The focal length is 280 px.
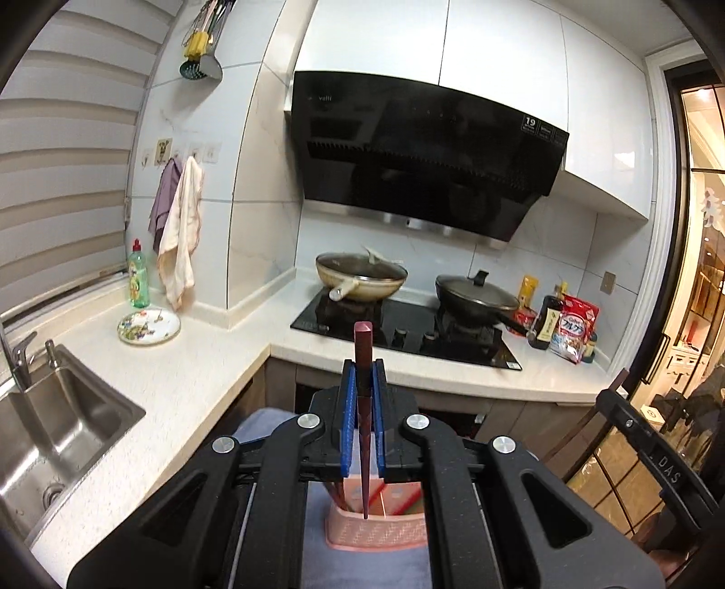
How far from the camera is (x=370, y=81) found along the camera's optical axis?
2.128 feet

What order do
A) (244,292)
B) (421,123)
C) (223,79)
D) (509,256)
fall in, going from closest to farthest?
(223,79) → (421,123) → (244,292) → (509,256)

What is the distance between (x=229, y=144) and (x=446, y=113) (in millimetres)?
617

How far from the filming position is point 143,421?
0.352m

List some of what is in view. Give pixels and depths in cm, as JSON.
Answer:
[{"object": "white counter", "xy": [181, 385], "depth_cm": 47.6}, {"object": "lidded beige pan", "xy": [360, 279], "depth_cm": 84.5}, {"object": "green soap bottle", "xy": [137, 281], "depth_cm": 68.1}, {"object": "patterned plate", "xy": [149, 325], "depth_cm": 62.2}, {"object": "dark red chopstick", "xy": [363, 349], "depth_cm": 11.4}, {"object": "black wok", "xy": [476, 299], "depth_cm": 83.4}]

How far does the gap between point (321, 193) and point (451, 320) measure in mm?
719

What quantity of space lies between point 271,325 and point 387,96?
0.782 metres

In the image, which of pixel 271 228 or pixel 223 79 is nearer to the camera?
pixel 223 79

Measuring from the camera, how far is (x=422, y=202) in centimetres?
103.7

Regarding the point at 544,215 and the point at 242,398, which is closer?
the point at 242,398

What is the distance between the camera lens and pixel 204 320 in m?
0.733

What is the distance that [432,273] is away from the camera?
1227mm

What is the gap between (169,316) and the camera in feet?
2.240

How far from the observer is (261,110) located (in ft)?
2.012

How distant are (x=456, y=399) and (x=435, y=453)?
764 mm

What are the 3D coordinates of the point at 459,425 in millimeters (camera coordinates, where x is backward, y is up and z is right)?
(-773, -414, 301)

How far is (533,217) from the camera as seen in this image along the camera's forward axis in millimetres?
1091

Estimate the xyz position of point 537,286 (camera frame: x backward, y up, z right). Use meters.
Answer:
(-1.180, 0.038, 0.855)
